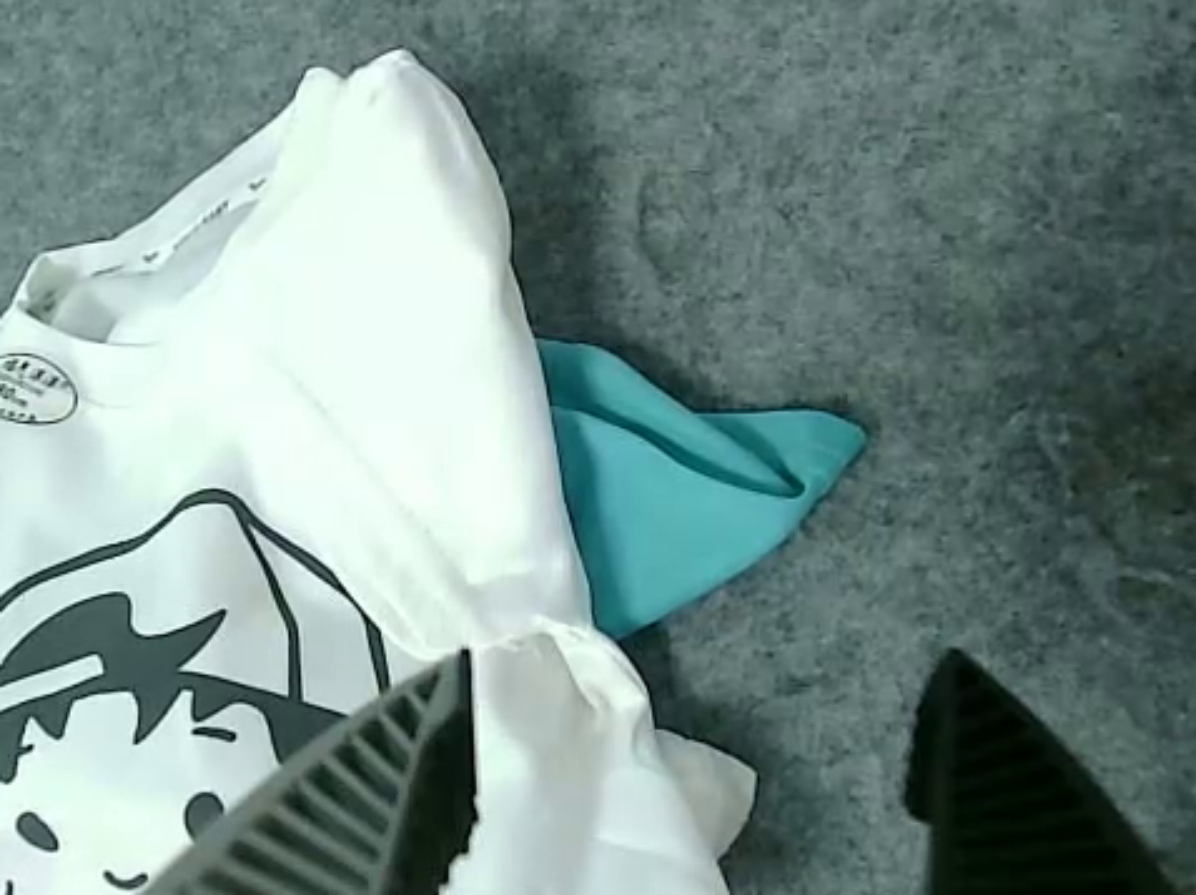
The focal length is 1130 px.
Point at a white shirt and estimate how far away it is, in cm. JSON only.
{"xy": [231, 480], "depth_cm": 28.8}
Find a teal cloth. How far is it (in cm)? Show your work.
Location: (683, 497)
Edge pixels: (633, 631), (696, 414)
Size in pixels = sqrt((696 - 633)**2 + (631 - 414)**2) = 226 px
Real size ~ 5.7 cm
Depth = focal length * real size / size in pixels = 1130 * 5.7 / 226 = 28.5 cm
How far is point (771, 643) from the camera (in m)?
0.285
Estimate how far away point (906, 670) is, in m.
0.274
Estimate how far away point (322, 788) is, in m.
0.104
